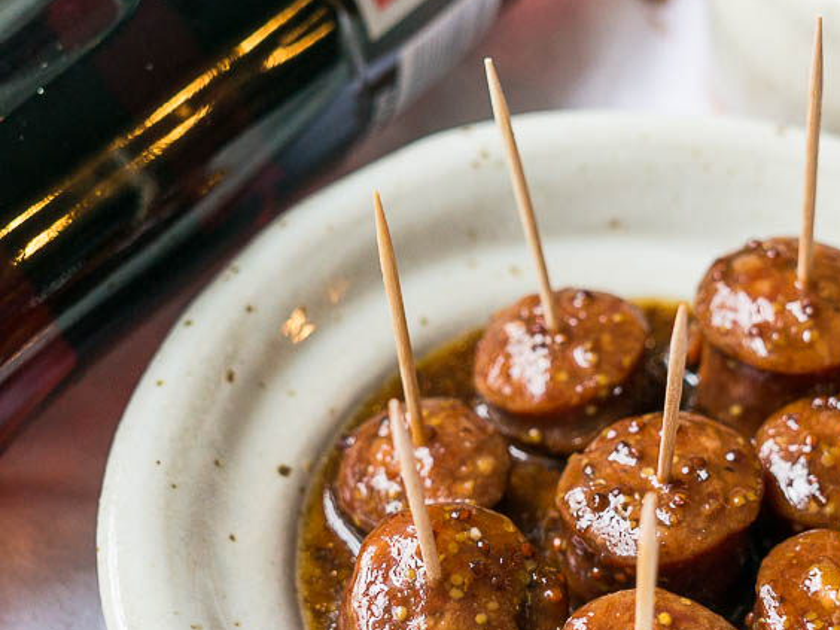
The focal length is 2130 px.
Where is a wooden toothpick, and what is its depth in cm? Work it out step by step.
Pixel: (810, 161)
Edges: (805, 283), (819, 18)
Span in pixels = sqrt((819 - 805)^2 + (283 - 18)^2) = 265 px
Real span ≈ 4.8 cm
Depth = focal length * real span / span in pixels = 2130 * 4.8 / 265 = 38.6 cm
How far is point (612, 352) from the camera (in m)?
0.39
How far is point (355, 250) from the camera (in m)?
0.41
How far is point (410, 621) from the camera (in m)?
0.35
